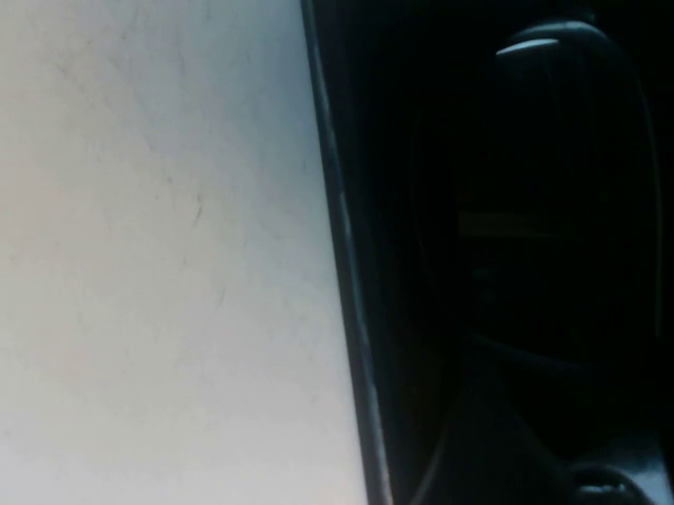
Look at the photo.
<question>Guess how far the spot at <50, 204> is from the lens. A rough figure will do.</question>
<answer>13 cm.</answer>
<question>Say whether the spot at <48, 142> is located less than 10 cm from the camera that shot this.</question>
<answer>No.</answer>
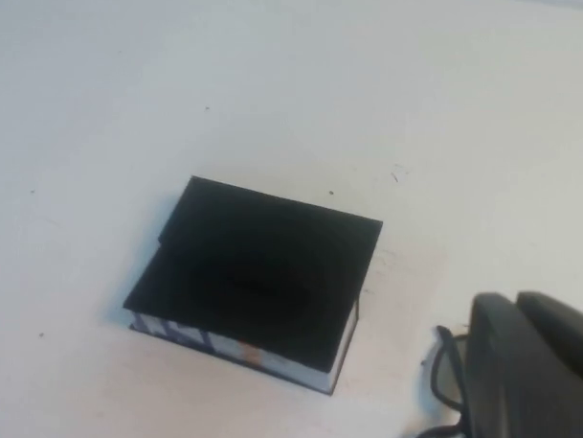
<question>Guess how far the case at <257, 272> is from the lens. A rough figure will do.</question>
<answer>43 cm.</answer>
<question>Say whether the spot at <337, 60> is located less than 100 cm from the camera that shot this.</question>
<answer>Yes.</answer>
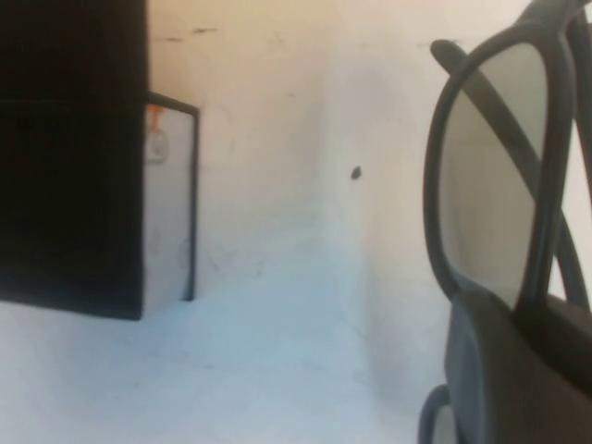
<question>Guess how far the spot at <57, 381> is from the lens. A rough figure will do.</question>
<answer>20 cm.</answer>
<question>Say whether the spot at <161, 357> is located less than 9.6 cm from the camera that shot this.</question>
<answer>No.</answer>
